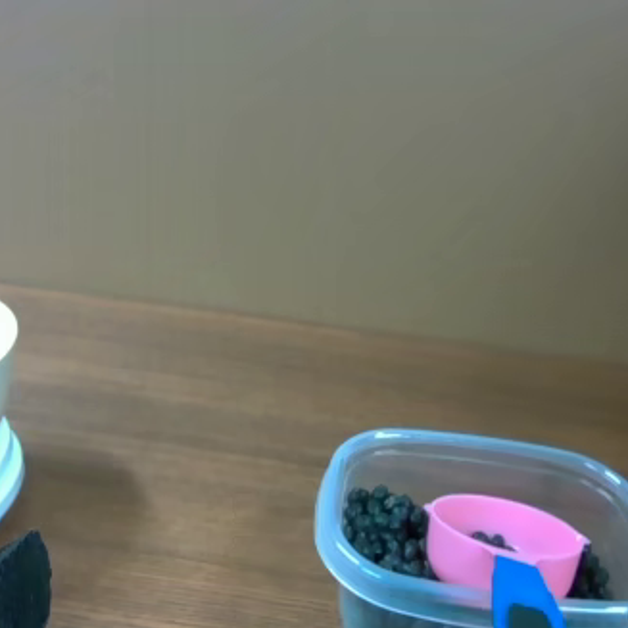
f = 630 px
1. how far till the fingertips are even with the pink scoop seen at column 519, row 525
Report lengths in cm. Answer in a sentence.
Projected onto the approach axis, the distance from the fingertips to the pink scoop seen at column 519, row 525 comes to 18.8 cm.
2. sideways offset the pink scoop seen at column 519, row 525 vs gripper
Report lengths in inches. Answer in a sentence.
In the left-right direction, the pink scoop seen at column 519, row 525 is displaced from the claw by 3.4 in to the right.
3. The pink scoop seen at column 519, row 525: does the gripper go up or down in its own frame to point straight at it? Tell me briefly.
Go down.
